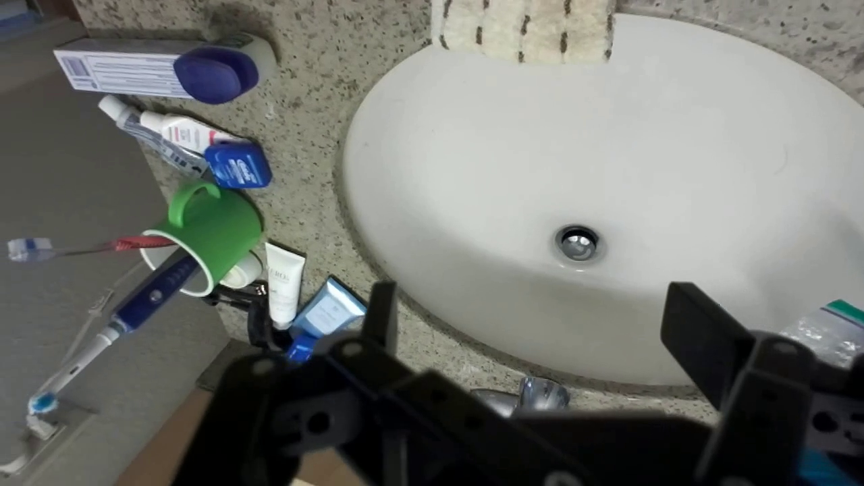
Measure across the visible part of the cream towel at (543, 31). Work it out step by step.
True size: about 10.1 cm
Edge pixels: (431, 31), (612, 31)
Size in the image = 612 - 431 = 181 px
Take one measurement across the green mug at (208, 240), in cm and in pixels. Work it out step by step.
True size: about 8.3 cm
Edge pixels: (169, 204), (234, 264)
Size in the image = sqrt((234 - 169)^2 + (264 - 204)^2) = 88 px
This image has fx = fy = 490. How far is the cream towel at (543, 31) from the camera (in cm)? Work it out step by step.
Depth = focal length * true size / size in the image = 490 * 10.1 / 181 = 27.3 cm
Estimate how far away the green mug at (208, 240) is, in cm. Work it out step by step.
Depth = focal length * true size / size in the image = 490 * 8.3 / 88 = 46.2 cm
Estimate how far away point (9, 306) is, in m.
0.799
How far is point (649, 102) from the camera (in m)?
0.310
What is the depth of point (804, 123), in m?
0.286
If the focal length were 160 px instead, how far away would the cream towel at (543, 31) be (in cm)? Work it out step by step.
Depth = focal length * true size / size in the image = 160 * 10.1 / 181 = 8.9 cm
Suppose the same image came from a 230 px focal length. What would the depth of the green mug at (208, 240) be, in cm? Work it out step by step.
Depth = focal length * true size / size in the image = 230 * 8.3 / 88 = 21.7 cm
